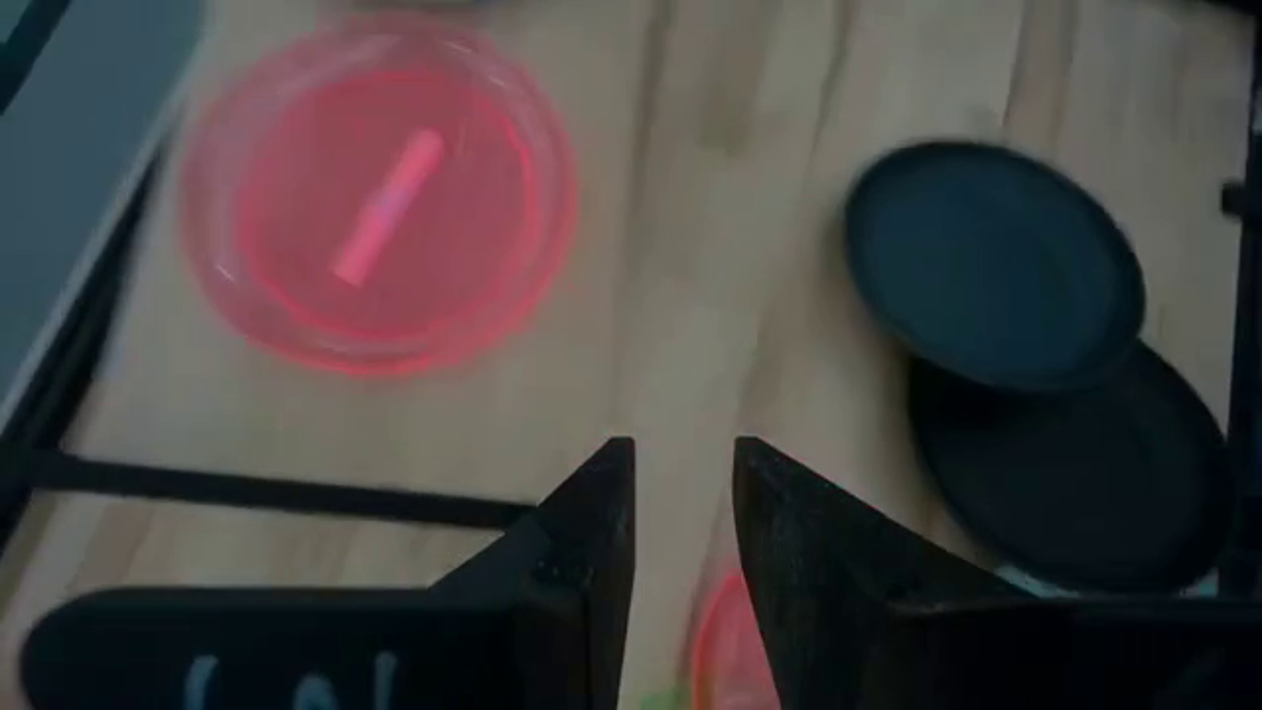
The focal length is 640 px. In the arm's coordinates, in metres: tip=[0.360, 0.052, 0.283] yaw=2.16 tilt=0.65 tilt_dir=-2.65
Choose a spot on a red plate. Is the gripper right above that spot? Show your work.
Red plate: at (379, 176)
Where the gripper would land: (618, 532)
Error right in the picture ≈ -0.108 m
Error up in the picture ≈ 0.139 m
Picture right, in the arm's axes = (cos(yaw), sin(yaw)) = (cos(2.16), sin(2.16)) = (-0.556, 0.831)
Picture up, in the arm's axes = (-sin(yaw), cos(yaw)) = (-0.831, -0.556)
Move = error right × picture right + error up × picture up = -0.108 × (-0.556, 0.831) + 0.139 × (-0.831, -0.556) = (-0.055, -0.167) m
New position = tip + move = (0.360, 0.052) + (-0.055, -0.167) = (0.305, -0.115) m
Length of the move = √((-0.055)² + (-0.167)²) = 0.176 m
Lined up (within 0.02 m)? 0.176 ≥ 0.02, so no
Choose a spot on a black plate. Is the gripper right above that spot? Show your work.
Black plate: at (992, 257)
Where the gripper would land: (618, 532)
Error right in the picture ≈ 0.252 m
Error up in the picture ≈ 0.179 m
Picture right, in the arm's axes = (cos(yaw), sin(yaw)) = (cos(2.16), sin(2.16)) = (-0.556, 0.831)
Picture up, in the arm's axes = (-sin(yaw), cos(yaw)) = (-0.831, -0.556)
Move = error right × picture right + error up × picture up = 0.252 × (-0.556, 0.831) + 0.179 × (-0.831, -0.556) = (-0.289, 0.110) m
New position = tip + move = (0.360, 0.052) + (-0.289, 0.110) = (0.071, 0.162) m
Length of the move = √((-0.289)² + 0.110²) = 0.309 m
Lined up (within 0.02 m)? 0.309 ≥ 0.02, so no
